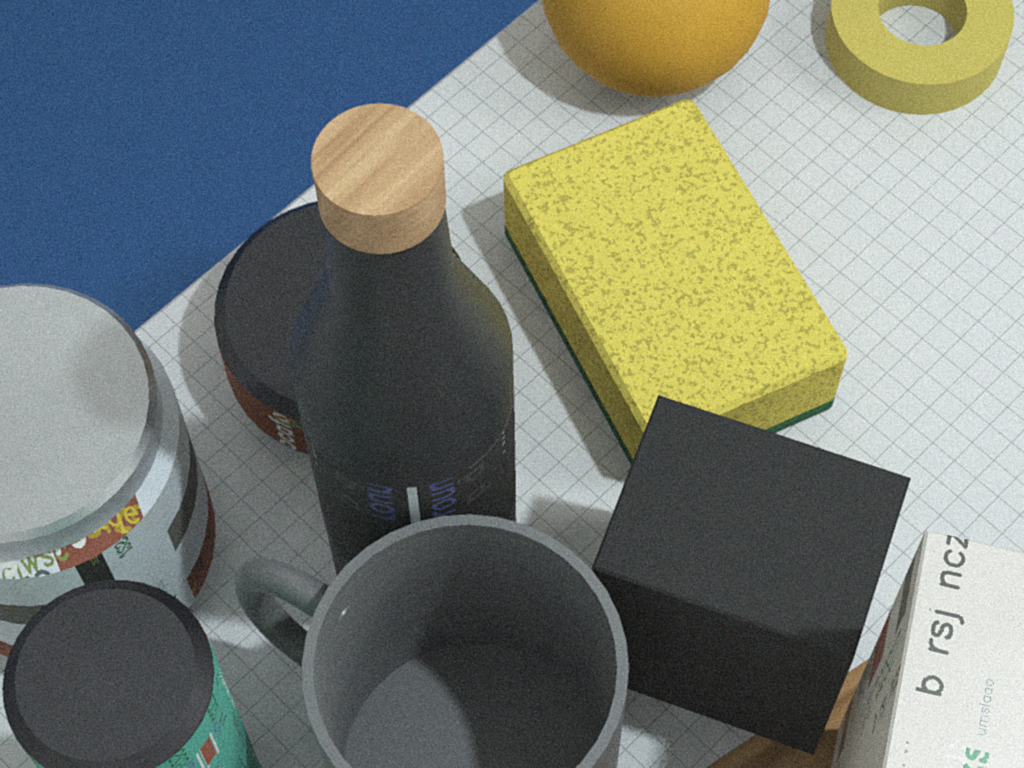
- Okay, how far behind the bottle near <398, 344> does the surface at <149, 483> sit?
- About 0.078 m.
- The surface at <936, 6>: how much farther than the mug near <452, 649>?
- About 0.113 m.
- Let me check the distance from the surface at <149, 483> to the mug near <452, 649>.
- About 0.119 m.
